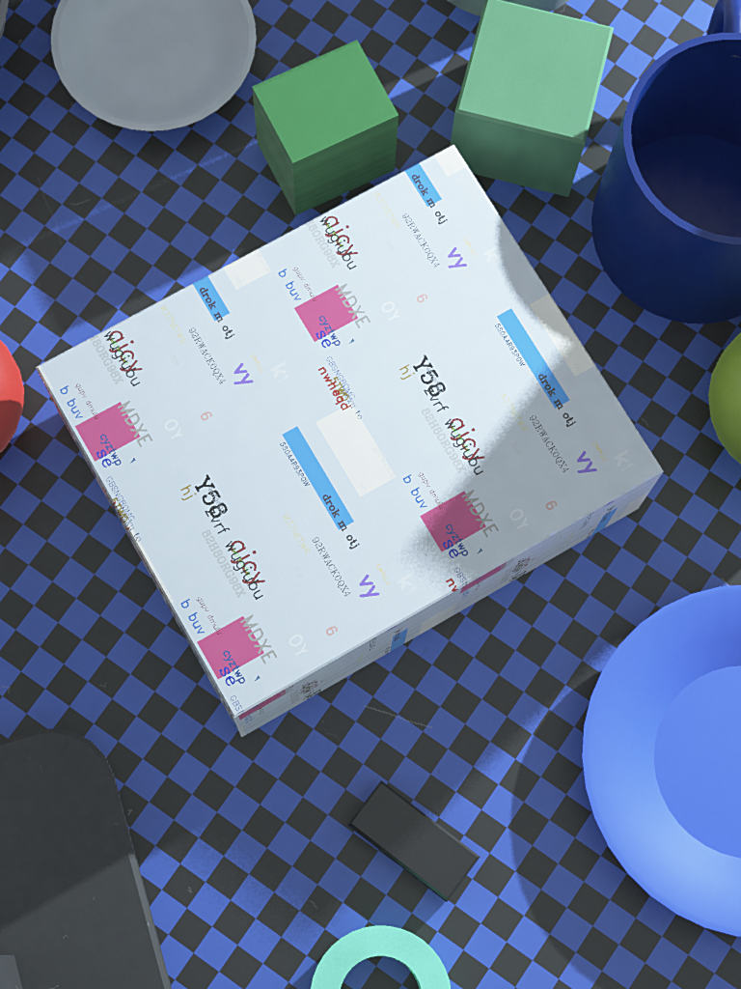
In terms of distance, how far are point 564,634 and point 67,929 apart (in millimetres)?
233

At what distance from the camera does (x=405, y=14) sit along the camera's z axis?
0.81 metres

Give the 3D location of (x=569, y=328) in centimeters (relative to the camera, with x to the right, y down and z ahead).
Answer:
(7.9, -6.6, 71.0)

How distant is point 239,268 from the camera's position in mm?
713

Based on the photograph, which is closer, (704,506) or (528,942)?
(528,942)

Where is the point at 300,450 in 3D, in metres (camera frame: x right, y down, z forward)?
(-0.027, -0.017, 0.695)

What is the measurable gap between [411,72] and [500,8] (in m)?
0.07

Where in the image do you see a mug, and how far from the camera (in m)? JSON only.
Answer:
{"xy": [684, 177], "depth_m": 0.790}

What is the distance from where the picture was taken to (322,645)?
676 mm

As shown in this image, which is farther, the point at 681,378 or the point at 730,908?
the point at 681,378

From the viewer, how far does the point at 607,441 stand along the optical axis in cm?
69.8

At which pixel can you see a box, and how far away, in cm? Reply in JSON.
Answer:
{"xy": [349, 437], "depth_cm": 69.7}

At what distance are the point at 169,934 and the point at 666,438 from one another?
0.956 feet

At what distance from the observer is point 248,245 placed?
30.78 inches

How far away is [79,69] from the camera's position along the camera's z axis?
0.79 metres

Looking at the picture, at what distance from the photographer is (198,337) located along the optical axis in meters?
0.71

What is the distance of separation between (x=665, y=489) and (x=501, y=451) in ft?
0.32

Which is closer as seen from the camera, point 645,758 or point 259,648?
point 259,648

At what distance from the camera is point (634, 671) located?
724 mm
